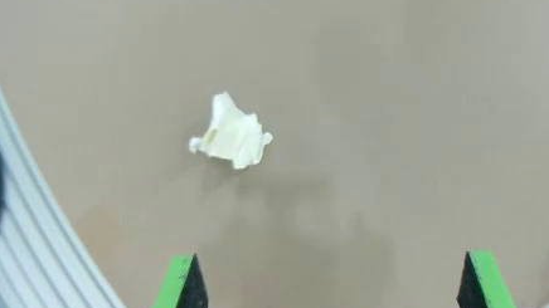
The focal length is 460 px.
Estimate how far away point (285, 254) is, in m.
0.38
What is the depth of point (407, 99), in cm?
42.2
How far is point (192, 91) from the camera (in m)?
0.40
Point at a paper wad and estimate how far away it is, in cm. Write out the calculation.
Position in the image: (231, 135)
Edge pixels: (209, 122), (263, 151)
Span in the image = sqrt((263 - 209)^2 + (151 - 122)^2) = 61 px
Actual span ≈ 5.3 cm
Distance from the camera = focal length * actual span / span in the image = 460 * 5.3 / 61 = 40.0 cm
